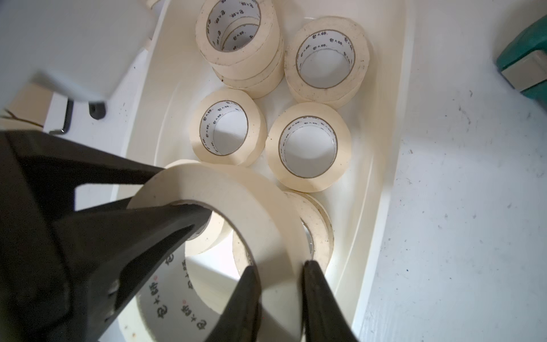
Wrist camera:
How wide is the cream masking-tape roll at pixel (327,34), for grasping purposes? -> 12cm
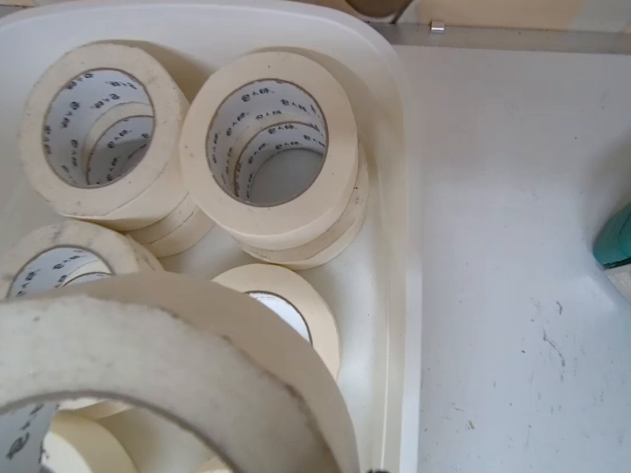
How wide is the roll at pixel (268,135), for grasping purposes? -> 11cm
